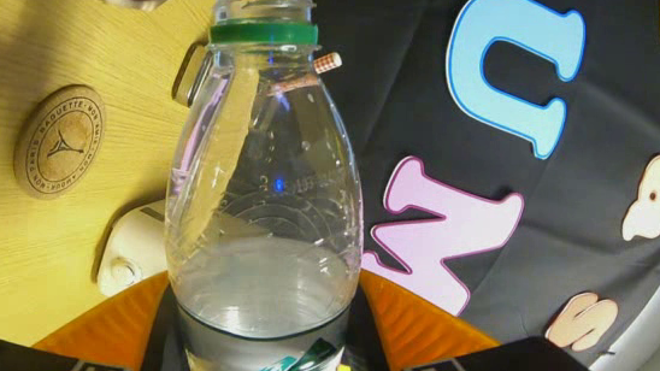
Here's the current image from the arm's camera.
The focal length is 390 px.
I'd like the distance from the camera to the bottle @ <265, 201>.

Roughly 9.4 centimeters

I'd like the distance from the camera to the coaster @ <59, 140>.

Roughly 21.5 centimeters

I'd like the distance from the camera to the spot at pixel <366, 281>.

Roughly 13.2 centimeters

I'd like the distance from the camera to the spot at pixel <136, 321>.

Roughly 10.1 centimeters

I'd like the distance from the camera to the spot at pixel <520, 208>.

Roughly 73.3 centimeters

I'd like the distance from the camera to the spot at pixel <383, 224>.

Roughly 72.1 centimeters

